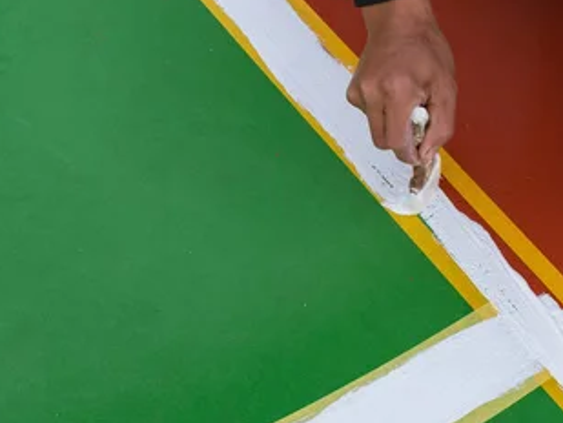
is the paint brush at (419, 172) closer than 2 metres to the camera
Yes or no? Yes.
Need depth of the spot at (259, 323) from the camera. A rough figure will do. 1.56 metres.
